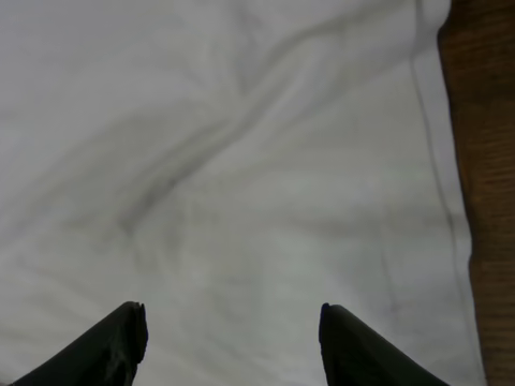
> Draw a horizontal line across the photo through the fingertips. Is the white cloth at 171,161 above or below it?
Above.
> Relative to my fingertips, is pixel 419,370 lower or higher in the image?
Lower.
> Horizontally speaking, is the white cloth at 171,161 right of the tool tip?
No.
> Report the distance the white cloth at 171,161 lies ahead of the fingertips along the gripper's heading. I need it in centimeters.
~8.8cm.
